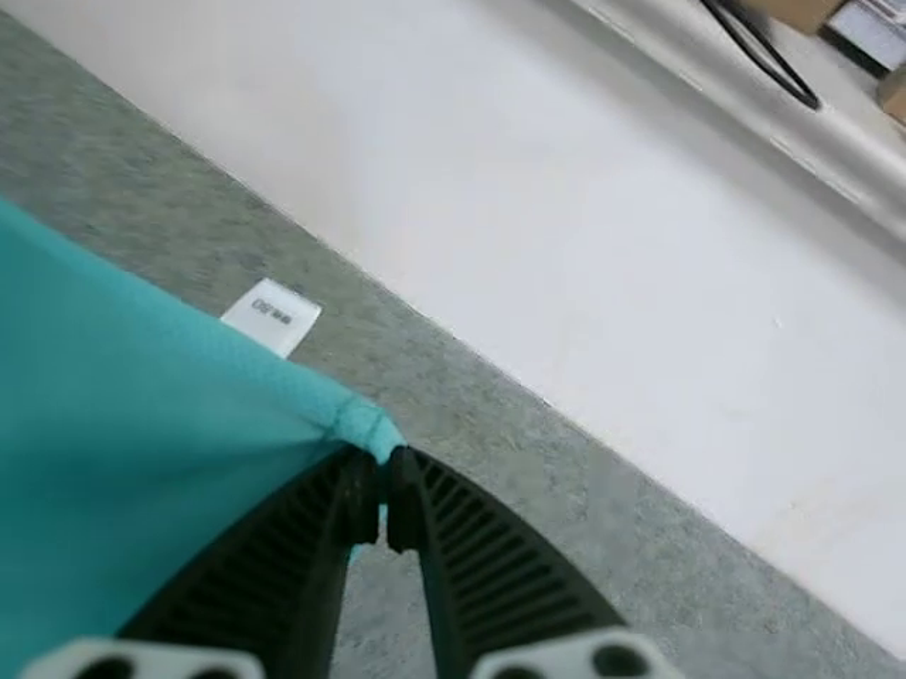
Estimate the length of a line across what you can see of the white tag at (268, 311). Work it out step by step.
Actual span ≈ 5.0 cm
Edges: (242, 295), (306, 335)
Apparent span = √((306 − 242)² + (335 − 295)²) = 75 px
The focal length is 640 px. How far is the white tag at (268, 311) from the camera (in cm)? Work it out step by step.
Distance from the camera = focal length × actual span / apparent span = 640 × 5.0 / 75 = 42.7 cm
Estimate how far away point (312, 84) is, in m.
0.45
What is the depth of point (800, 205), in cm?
36.0
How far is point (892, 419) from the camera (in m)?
0.41
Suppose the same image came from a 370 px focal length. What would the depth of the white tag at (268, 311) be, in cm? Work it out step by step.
Distance from the camera = focal length × actual span / apparent span = 370 × 5.0 / 75 = 24.7 cm
